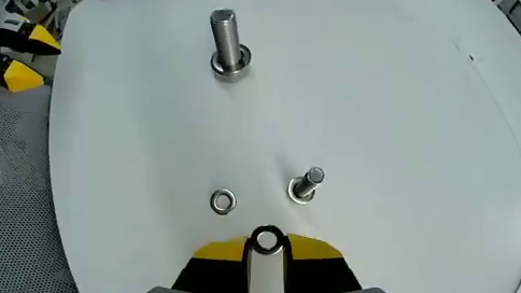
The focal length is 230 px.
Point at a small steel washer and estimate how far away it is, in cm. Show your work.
Pixel: (221, 192)
Opposite edges: (214, 192), (232, 211)
Span in the image = √((232 − 214)² + (211 − 192)²) = 26 px
Actual span ≈ 2.0 cm
Depth = focal length × actual span ÷ span in the image = 230 × 2.0 ÷ 26 = 17.7 cm
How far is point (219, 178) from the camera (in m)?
0.176
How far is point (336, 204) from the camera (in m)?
0.166
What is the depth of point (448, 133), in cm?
18.4
